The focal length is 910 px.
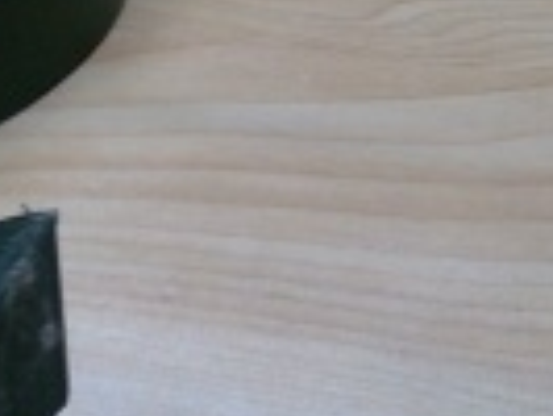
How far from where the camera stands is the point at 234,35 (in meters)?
0.222

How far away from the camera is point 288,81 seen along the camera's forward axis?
210mm

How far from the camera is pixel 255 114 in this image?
7.92 inches

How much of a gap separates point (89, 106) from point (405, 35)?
77 millimetres

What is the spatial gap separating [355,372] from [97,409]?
1.72 inches

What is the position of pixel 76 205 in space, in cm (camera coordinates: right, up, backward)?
(-4.0, 0.0, -18.3)

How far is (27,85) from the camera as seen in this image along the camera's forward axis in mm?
201

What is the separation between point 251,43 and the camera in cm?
22.0

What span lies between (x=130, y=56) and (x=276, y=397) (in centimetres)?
10.2

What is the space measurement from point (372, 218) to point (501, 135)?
3.8cm

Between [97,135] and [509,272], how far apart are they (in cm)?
9.2

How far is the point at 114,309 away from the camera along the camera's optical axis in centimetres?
16.5

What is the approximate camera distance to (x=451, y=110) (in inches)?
7.89

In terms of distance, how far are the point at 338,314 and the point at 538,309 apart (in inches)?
1.40

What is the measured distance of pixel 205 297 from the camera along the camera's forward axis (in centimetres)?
16.5

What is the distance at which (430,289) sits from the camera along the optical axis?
0.542 ft

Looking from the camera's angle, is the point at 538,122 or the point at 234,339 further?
the point at 538,122

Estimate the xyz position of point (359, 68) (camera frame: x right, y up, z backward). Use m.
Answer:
(0.019, 0.032, -0.212)

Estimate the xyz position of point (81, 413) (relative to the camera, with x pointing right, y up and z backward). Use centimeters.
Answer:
(-3.2, -3.4, -14.9)
